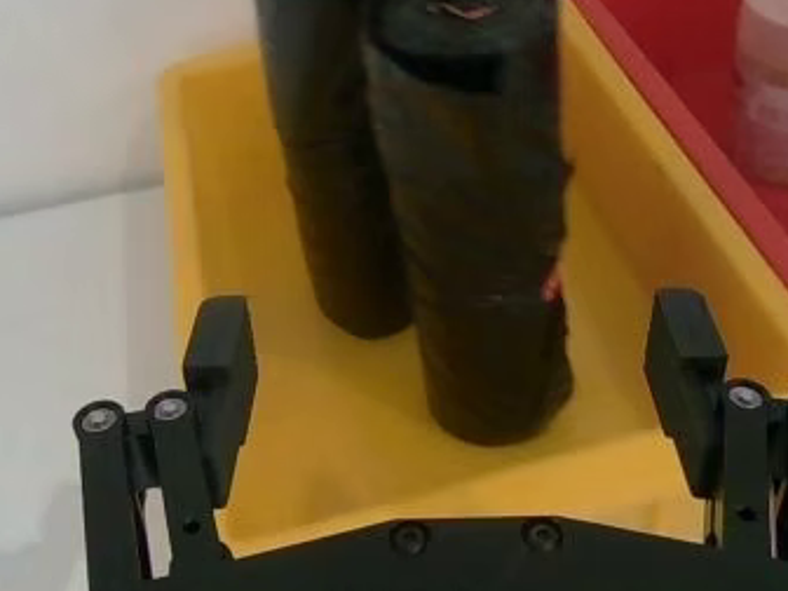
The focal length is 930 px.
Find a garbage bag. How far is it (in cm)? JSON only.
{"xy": [474, 207], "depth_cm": 24.3}
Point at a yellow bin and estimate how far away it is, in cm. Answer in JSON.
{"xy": [634, 195], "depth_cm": 35.8}
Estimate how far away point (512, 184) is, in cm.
23.9
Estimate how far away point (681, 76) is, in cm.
46.7
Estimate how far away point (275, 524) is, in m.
0.31
